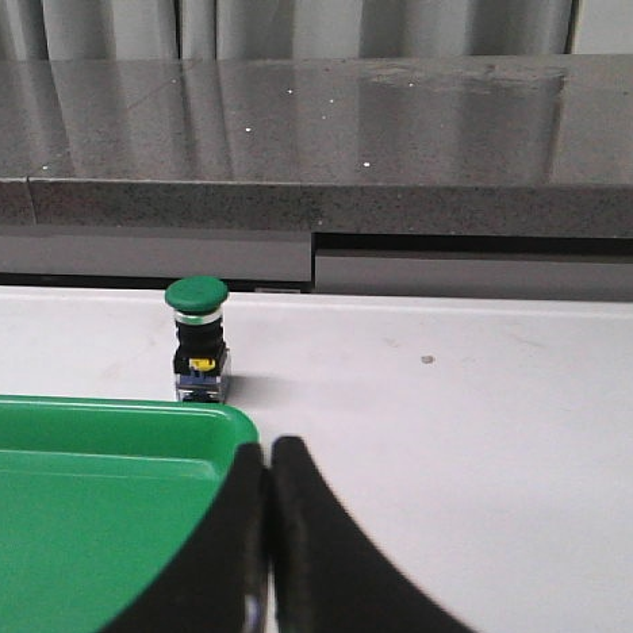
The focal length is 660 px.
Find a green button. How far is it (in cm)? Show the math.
Position in the image: (200, 294)
Edge pixels: (165, 295), (226, 295)
Size in the image = 226 − 165 = 61 px
True size ≈ 3.6 cm
Distance = focal length × true size ÷ size in the image = 660 × 3.6 ÷ 61 = 39.0 cm
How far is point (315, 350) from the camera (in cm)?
47.5
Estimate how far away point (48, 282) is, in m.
0.58
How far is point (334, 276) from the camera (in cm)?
55.1
